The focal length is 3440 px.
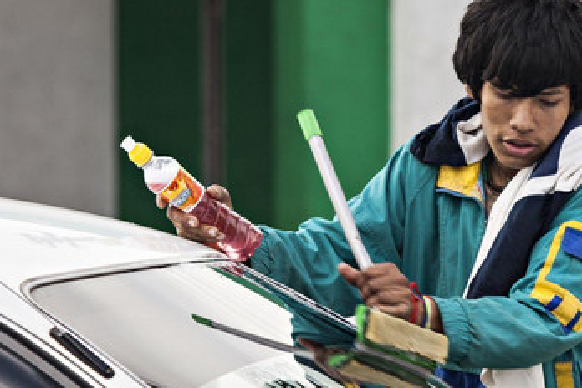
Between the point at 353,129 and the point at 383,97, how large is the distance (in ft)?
1.01

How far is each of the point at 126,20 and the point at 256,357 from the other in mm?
20737

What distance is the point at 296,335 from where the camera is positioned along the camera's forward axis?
19.8 feet

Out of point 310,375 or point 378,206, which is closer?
point 310,375

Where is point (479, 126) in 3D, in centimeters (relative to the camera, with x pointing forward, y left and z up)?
(688, -38, 14)

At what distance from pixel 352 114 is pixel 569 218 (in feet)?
52.5

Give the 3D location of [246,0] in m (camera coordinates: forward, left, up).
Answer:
(26.28, 0.34, 1.48)

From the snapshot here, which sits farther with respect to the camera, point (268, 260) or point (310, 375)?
point (268, 260)

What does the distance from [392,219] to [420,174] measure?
0.16 metres

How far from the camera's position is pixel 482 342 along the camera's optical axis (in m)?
6.10

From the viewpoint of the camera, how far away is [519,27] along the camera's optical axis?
21.2 feet

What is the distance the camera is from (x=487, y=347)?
6109 mm

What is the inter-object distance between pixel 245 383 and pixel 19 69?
818 inches

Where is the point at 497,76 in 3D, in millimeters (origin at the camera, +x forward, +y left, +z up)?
(6462, -389, 222)

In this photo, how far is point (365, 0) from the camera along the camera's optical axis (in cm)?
2242

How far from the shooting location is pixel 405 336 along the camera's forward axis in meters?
5.98

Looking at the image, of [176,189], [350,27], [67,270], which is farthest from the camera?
[350,27]

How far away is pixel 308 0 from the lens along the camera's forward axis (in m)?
22.3

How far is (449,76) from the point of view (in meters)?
21.8

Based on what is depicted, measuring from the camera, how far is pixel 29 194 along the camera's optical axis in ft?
86.6

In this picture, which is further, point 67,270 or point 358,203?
point 358,203

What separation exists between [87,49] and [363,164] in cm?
451

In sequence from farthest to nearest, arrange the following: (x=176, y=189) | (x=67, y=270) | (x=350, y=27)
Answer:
(x=350, y=27)
(x=176, y=189)
(x=67, y=270)
